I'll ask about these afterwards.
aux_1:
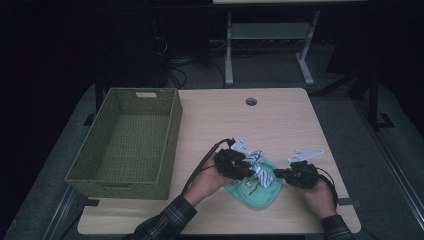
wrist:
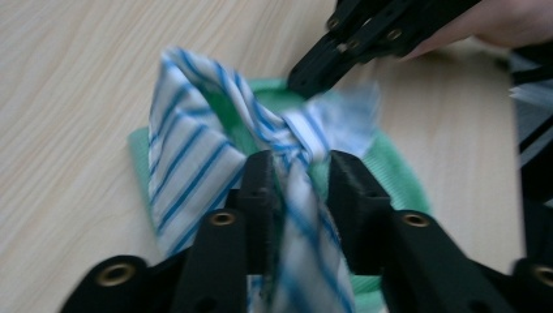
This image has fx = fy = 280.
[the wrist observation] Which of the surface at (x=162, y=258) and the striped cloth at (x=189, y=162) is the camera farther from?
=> The surface at (x=162, y=258)
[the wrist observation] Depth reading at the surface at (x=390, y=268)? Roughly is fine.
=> 7 centimeters
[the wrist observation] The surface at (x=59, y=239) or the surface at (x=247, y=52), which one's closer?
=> The surface at (x=59, y=239)
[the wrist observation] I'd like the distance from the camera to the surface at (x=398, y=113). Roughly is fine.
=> 22 centimeters
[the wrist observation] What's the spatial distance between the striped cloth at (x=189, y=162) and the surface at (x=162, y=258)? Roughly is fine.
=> 7 centimeters
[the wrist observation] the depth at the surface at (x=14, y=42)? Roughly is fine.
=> 21 centimeters
